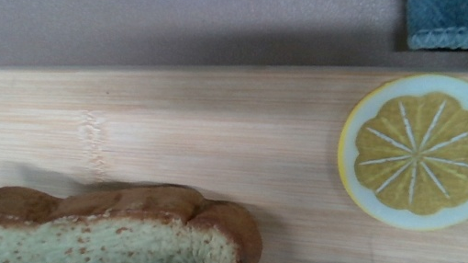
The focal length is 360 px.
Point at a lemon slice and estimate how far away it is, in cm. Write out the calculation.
Pixel: (428, 154)
Endpoints: (427, 74), (427, 229)
Span in pixels = 229 - 74 = 155 px
Real span ≈ 5.8 cm
Distance = focal length * real span / span in pixels = 360 * 5.8 / 155 = 13.5 cm
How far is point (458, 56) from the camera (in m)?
0.12
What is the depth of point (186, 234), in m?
0.14
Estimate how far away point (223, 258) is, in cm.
13.9
